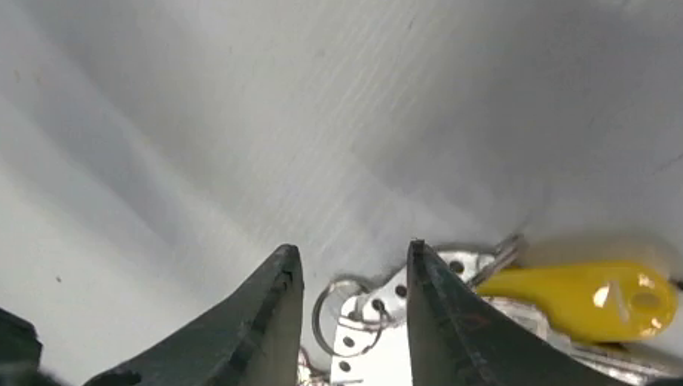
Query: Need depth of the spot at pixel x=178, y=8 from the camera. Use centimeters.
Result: ~18.9 centimeters
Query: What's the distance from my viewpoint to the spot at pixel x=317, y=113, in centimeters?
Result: ~17.6 centimeters
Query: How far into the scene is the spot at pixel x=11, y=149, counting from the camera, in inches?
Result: ~10.1 inches
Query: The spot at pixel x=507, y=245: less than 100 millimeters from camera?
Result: no
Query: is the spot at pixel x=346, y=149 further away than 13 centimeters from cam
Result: yes
